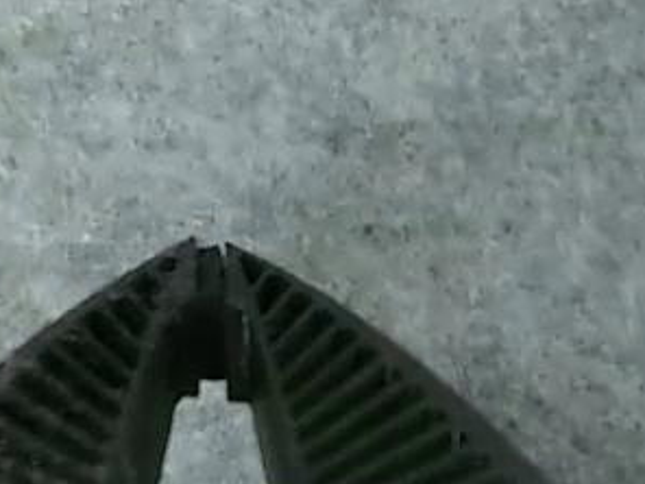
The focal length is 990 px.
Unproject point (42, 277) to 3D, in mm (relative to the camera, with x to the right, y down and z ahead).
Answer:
(-49, 6, 172)

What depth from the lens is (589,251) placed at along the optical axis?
0.583 ft

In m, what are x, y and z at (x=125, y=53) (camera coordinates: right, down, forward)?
(-0.037, -0.035, 0.180)

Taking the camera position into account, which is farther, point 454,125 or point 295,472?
point 454,125

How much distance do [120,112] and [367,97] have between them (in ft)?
0.149

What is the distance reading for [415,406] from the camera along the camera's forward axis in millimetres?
103

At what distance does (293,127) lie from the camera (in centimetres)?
17.9

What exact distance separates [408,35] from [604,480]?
8.4 centimetres

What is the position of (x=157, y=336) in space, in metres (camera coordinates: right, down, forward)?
(-0.019, 0.011, 0.116)

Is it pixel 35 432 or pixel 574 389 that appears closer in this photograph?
pixel 35 432

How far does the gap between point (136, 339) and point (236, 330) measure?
0.014 metres

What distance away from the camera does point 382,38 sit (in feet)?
0.600

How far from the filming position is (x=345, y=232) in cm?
17.6

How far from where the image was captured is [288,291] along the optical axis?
126mm

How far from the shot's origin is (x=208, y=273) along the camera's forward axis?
0.439 feet

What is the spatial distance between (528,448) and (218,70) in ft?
0.279

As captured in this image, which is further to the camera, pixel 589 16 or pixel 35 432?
pixel 589 16

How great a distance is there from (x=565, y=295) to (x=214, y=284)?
2.84 inches

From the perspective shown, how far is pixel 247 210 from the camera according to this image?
0.578 ft

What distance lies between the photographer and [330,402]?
0.106 meters

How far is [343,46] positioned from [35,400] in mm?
100
